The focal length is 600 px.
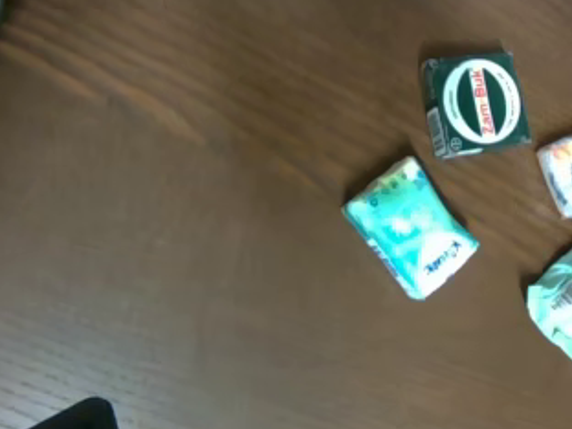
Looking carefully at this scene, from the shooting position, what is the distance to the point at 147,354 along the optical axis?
13.82 inches

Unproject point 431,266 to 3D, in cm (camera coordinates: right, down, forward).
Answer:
(8.9, 3.2, 35.3)

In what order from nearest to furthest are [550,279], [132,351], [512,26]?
1. [132,351]
2. [550,279]
3. [512,26]

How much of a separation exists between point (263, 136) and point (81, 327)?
148 millimetres

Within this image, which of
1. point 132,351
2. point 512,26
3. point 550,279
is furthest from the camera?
point 512,26

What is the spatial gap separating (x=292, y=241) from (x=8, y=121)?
0.166 m

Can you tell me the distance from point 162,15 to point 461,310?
0.261 m

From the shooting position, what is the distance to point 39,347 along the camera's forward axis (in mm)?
343

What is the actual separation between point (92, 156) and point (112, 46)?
0.065 meters

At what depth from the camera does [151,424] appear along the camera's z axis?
13.69 inches

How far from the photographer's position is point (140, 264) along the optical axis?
14.00 inches

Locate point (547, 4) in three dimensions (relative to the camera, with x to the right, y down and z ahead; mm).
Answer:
(194, -158, 418)

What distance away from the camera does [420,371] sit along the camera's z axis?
37.5 cm

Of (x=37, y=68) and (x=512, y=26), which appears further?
(x=512, y=26)

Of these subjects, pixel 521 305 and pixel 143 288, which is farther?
pixel 521 305

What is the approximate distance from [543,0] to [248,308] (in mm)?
308

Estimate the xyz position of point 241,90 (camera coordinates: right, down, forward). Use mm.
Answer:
(-25, -75, 375)

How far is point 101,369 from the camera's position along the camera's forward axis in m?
0.347

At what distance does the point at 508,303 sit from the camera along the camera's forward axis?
1.278ft

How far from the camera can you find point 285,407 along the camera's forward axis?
36.0 cm

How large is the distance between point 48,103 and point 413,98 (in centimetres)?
21.7

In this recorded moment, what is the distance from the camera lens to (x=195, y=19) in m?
0.375

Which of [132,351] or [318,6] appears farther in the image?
[318,6]
